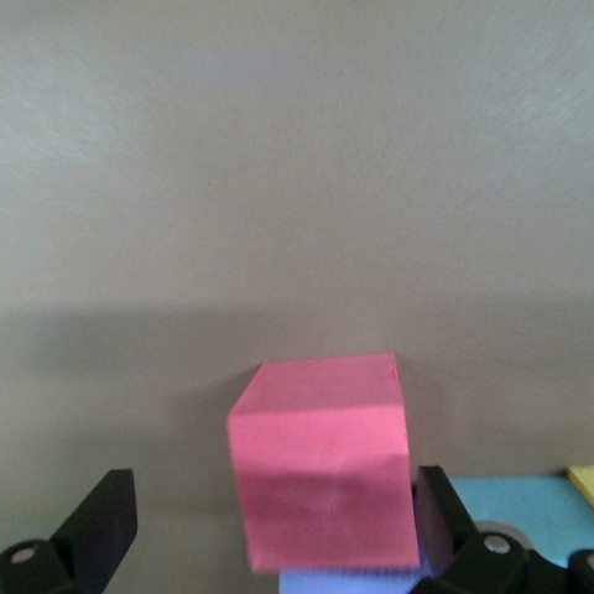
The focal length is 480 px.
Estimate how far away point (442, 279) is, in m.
0.20
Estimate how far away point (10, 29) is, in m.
0.21
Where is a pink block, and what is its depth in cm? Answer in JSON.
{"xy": [319, 442], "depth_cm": 15.6}
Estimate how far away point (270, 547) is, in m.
0.16
